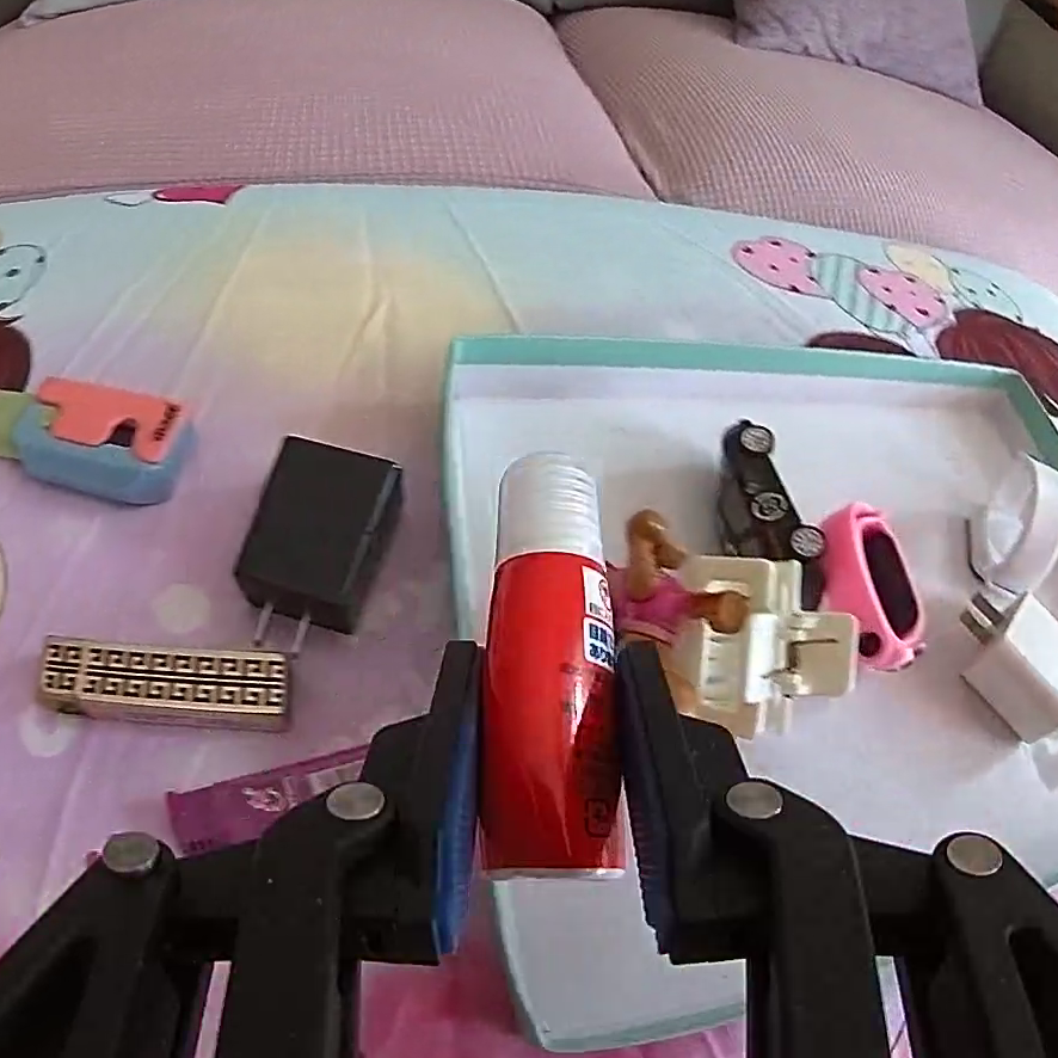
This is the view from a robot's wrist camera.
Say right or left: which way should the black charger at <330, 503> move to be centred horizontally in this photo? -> right
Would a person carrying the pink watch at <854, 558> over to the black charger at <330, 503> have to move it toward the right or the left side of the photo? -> left
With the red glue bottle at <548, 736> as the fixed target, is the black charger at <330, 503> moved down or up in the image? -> down
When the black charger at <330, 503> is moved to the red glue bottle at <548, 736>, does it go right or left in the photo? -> right
